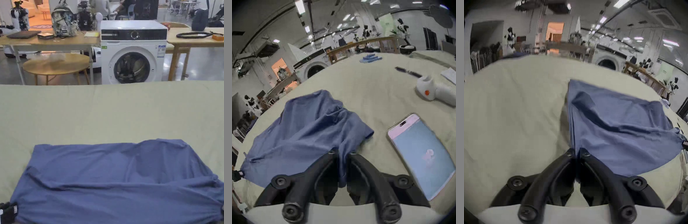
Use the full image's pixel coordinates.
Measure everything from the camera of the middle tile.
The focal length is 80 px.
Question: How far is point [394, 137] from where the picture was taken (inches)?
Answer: 4.5 inches.

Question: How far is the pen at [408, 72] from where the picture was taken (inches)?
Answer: 8.8 inches.

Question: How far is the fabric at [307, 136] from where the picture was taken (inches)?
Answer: 5.7 inches.

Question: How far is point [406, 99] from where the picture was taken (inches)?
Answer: 6.3 inches.

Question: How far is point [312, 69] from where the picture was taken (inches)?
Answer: 48.7 inches.

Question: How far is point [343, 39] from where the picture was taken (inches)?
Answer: 56.4 inches.

